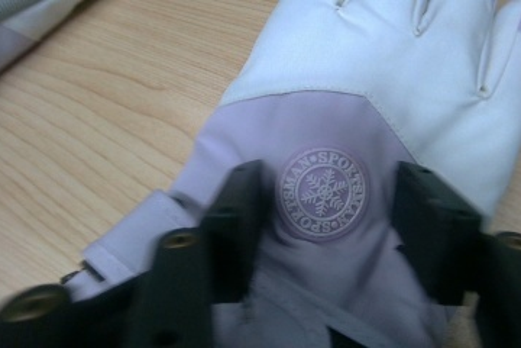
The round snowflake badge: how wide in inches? About 1.0 in across.
